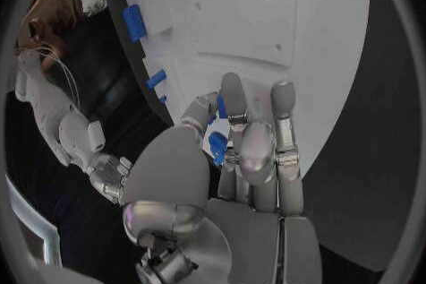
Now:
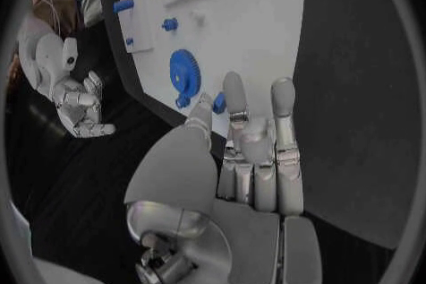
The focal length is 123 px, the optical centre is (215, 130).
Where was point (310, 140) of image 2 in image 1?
[313, 213]
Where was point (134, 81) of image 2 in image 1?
[163, 113]
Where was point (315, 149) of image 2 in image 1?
[316, 217]
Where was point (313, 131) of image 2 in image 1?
[316, 210]
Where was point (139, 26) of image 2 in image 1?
[172, 96]
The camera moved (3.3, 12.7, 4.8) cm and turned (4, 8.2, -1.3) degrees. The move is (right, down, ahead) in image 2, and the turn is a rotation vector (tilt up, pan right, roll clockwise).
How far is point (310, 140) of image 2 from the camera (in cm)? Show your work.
Match in image 1: (313, 213)
Lens distortion: too large to triangulate
Depth by eye: about 12.8 cm
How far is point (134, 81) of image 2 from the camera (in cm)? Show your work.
Match in image 1: (163, 113)
Lens distortion: too large to triangulate
Depth by eye: about 40.5 cm
